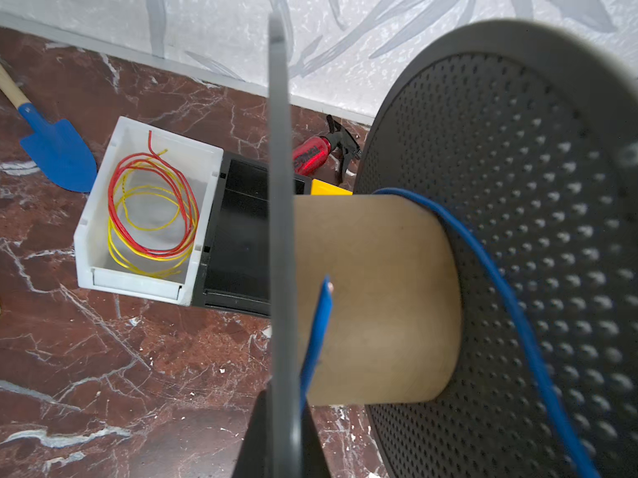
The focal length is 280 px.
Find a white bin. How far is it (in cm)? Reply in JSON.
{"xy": [191, 156], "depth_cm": 35.0}
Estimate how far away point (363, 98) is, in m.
0.544
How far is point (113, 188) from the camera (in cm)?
29.8
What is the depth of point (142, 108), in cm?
41.4
